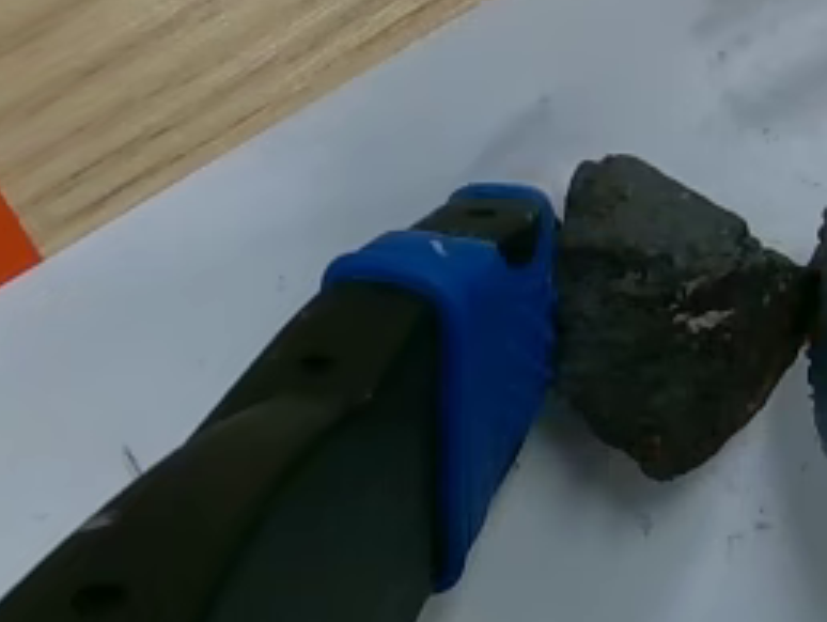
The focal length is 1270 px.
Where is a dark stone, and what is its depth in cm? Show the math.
Position in the image: (684, 315)
Endpoints: (557, 242), (764, 400)
Size in the image = √((764 - 557)² + (400 - 242)²) = 260 px
Physical size ≈ 2.6 cm
Depth = focal length · physical size / size in the image = 1270 · 2.6 / 260 = 12.7 cm
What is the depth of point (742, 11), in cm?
12.1
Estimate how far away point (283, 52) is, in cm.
11.3
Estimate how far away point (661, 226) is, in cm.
12.1
